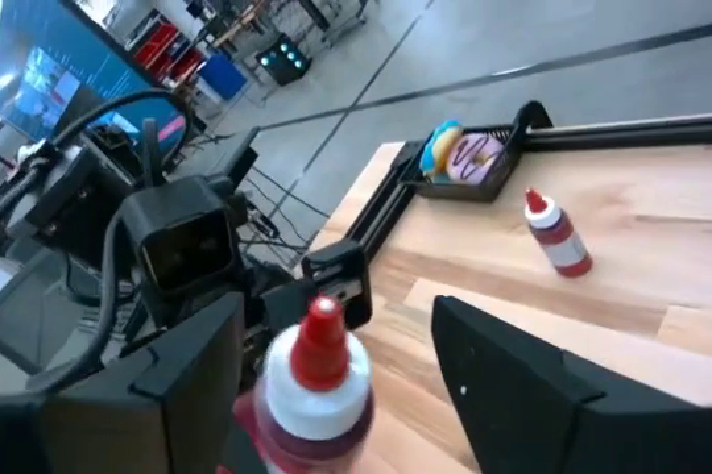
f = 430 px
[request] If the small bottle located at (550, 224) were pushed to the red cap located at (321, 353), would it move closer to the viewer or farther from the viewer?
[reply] closer
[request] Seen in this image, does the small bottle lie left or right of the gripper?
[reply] right
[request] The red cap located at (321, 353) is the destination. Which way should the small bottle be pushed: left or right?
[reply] left
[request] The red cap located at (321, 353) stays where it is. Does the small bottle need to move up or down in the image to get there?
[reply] down
